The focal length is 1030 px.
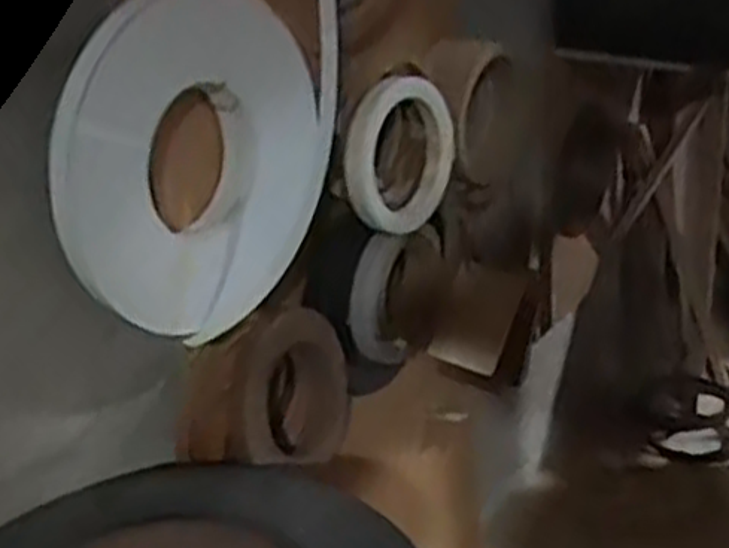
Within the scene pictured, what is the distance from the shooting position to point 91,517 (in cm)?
99.7

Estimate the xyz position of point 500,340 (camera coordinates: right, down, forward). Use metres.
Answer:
(0.213, 0.104, 1.623)

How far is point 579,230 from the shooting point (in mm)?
1951

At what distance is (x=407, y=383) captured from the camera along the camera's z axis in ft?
5.201

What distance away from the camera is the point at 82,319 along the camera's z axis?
980 mm

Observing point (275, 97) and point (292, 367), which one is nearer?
point (275, 97)

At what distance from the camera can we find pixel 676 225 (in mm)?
2202

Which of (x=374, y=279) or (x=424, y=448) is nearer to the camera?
(x=374, y=279)

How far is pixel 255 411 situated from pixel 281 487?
5.94 inches

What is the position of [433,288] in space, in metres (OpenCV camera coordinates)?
(0.099, 0.021, 1.495)

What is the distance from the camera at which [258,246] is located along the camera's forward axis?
3.598 feet

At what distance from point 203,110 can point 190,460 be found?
39.2 cm

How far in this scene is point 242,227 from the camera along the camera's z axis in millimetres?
1089

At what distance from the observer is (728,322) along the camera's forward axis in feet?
8.394

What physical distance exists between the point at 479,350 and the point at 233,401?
571mm

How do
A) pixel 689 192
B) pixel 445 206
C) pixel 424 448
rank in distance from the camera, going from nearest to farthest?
1. pixel 445 206
2. pixel 424 448
3. pixel 689 192

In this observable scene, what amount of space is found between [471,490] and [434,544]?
0.372 feet

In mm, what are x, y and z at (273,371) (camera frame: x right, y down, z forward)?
(-105, 112, 1184)

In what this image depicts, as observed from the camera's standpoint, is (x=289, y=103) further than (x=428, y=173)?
No

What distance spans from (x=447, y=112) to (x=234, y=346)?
1.307 feet

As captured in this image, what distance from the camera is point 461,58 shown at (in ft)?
4.083

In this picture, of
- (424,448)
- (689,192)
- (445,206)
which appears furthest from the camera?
(689,192)

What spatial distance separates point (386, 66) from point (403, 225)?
190 millimetres
